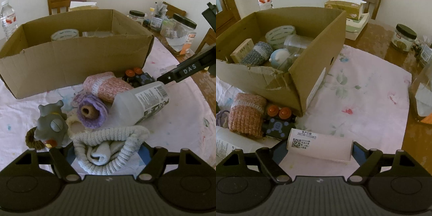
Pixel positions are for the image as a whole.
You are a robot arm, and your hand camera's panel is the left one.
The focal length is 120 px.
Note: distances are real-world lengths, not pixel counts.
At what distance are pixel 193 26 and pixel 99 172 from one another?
468 mm

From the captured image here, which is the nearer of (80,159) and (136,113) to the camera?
(80,159)

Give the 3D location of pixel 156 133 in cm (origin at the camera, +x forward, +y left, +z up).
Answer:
(20.1, -8.5, -4.4)

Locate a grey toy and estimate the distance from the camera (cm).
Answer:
(52, 124), 14.0 cm

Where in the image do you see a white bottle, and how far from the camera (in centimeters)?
(140, 104), 15.4 centimeters

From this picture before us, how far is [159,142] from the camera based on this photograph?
0.628 ft

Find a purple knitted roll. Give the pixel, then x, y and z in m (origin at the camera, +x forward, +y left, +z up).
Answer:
[92, 113], at (0.167, 0.021, -0.007)

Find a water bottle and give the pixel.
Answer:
(9, 21)

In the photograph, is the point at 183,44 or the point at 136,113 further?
the point at 183,44

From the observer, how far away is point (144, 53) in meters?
0.222

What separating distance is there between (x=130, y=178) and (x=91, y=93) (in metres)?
0.168

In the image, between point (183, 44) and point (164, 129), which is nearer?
point (164, 129)

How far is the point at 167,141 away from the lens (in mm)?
193

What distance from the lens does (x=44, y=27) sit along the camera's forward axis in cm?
27.4

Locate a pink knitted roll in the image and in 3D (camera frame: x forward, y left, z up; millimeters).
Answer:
(107,86), at (195, 1, 34)

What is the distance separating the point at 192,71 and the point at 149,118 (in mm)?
113

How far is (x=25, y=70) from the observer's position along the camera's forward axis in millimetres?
167

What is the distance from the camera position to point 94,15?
0.296 metres

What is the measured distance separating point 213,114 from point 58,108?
0.358 metres

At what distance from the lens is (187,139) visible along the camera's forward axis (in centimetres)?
19.5

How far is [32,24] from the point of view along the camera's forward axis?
0.248 meters

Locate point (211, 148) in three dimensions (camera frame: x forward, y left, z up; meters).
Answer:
(0.185, -0.224, -0.086)
